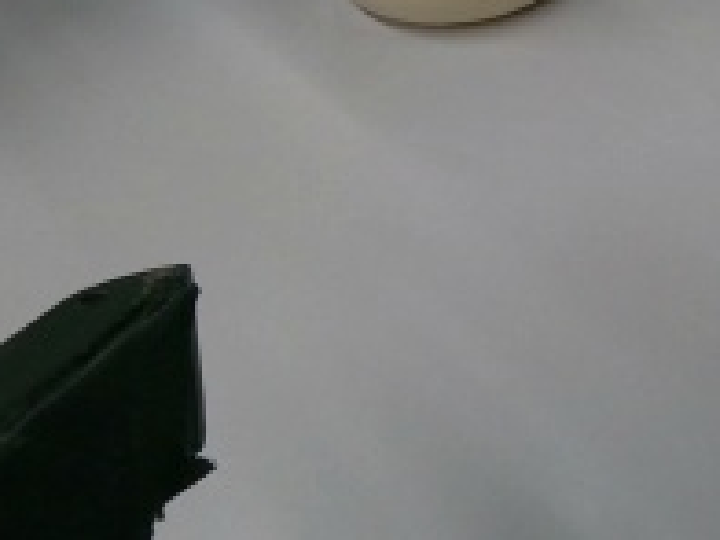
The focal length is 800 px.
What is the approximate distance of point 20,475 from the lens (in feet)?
0.22

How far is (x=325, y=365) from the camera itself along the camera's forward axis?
20.5 centimetres

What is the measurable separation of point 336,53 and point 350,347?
0.12m

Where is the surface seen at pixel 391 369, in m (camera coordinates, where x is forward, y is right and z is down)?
(0.199, 0.008, 0.024)

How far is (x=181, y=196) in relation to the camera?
0.847 ft

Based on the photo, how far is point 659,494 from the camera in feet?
0.52

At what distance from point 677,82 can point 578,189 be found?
5.4 cm

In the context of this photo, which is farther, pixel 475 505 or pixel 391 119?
pixel 391 119

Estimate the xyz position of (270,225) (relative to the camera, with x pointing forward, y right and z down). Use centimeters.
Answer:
(24.0, -2.5, -1.3)

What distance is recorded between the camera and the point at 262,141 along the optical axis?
265mm

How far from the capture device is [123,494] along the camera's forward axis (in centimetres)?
7.9

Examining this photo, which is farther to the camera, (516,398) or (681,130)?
(681,130)

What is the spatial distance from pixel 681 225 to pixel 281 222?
11.4cm

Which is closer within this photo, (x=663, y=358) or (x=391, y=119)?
(x=663, y=358)

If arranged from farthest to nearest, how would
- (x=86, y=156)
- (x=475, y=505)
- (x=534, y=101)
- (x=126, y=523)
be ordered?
(x=86, y=156)
(x=534, y=101)
(x=475, y=505)
(x=126, y=523)

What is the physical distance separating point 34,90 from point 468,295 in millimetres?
195

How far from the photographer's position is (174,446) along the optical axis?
0.284ft

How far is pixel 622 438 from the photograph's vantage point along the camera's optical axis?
17.0 cm

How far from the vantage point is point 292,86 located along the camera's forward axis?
278 mm

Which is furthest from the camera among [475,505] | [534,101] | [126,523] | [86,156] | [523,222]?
[86,156]

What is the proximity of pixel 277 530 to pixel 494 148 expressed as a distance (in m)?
0.12

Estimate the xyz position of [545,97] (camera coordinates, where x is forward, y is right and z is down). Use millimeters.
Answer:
(243, 58, -54)
